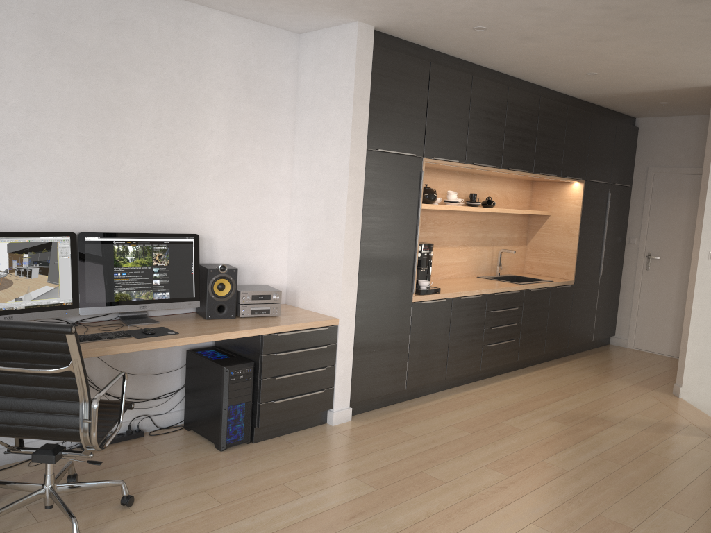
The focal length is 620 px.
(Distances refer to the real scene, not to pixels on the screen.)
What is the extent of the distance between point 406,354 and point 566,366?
7.80ft

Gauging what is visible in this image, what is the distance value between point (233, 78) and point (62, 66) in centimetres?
108

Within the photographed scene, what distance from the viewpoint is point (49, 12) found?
128 inches

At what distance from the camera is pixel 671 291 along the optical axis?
6959mm

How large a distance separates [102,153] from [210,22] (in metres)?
1.10

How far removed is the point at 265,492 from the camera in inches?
128

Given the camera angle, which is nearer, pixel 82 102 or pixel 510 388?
pixel 82 102

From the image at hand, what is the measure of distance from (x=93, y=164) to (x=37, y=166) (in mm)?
300

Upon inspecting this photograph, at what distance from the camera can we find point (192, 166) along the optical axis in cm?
394

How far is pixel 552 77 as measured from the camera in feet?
17.3

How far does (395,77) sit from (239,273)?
1.74 metres

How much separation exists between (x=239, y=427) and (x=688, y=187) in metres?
5.64

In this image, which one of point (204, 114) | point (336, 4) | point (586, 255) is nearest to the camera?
point (336, 4)

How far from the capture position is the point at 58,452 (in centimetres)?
280

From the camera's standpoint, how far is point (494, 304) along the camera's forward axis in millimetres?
5490

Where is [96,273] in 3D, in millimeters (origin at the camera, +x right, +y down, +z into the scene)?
(-1461, 41, 3469)

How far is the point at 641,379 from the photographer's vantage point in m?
5.95

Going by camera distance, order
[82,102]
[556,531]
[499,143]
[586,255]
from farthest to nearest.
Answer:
[586,255], [499,143], [82,102], [556,531]

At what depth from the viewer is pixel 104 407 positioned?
3028 millimetres

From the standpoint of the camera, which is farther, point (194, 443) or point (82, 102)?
point (194, 443)

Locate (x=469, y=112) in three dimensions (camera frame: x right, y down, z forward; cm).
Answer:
(90, -123, 489)

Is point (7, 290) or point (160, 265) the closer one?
point (7, 290)

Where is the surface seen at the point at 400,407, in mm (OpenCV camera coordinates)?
(343, 1078, 4721)
